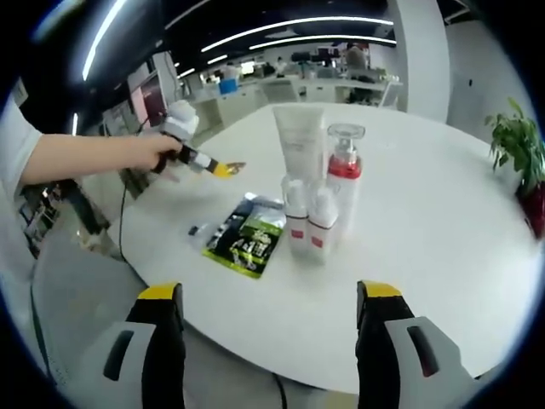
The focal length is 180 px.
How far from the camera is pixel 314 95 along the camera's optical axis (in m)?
1.996

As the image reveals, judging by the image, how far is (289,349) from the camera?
15.8 centimetres

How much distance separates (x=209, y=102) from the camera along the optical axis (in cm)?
298.2

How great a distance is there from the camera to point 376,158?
15.92 inches

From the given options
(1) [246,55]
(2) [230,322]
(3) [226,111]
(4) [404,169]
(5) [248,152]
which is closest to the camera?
(2) [230,322]

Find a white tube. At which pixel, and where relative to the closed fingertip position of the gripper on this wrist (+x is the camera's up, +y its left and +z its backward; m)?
(299,146), offset (0.122, -0.022, -0.068)

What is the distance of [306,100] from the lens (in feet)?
6.848

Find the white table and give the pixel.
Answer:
[443,231]

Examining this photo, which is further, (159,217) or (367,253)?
(159,217)

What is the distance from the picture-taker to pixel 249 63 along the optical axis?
379.3cm

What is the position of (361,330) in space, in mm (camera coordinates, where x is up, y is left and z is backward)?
(-66, -49, -70)

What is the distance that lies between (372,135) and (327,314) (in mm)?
579

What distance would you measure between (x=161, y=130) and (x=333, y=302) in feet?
1.335

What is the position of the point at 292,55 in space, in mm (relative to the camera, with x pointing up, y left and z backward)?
(3891, -597, -3469)

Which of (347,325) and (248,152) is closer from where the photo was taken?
(347,325)

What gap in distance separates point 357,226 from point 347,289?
0.111 m

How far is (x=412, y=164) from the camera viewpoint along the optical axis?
36.5cm

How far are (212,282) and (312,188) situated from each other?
7.69 inches

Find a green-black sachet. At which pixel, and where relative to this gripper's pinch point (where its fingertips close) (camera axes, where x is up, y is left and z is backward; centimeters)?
[244,241], offset (-0.3, 5.1, -16.0)

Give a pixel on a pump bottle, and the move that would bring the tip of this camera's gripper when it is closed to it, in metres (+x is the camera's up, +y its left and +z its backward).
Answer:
(345, 177), offset (0.085, -0.068, -0.049)

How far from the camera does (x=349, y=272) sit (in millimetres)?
217
